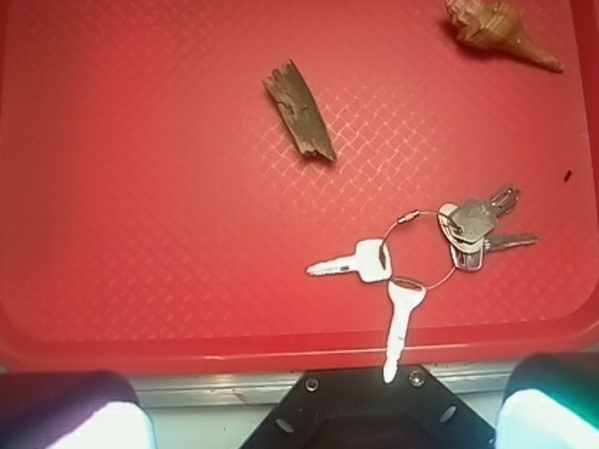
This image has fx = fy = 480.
[request] At what distance from the camera does the wood chip seen at (300,111) appear? [cm]
[reply] approx. 28.7 centimetres
[request] What distance separates the wood chip seen at (300,111) from the surface at (447,284)? [cm]
[reply] approx. 13.7 centimetres
[request] Depth to the surface at (384,267), please. [cm]
[reply] approx. 28.5 centimetres
[request] How far back from the lens is the surface at (336,125)? [cm]
[reply] approx. 29.7 centimetres
